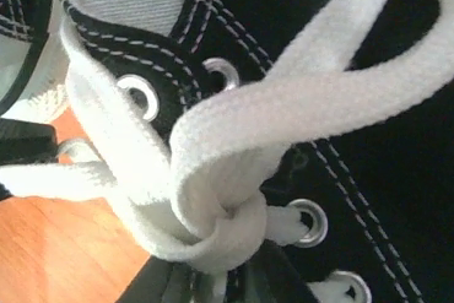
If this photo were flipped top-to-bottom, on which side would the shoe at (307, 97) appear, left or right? right
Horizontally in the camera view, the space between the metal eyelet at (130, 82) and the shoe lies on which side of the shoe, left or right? left
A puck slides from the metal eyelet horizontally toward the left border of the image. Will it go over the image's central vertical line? no
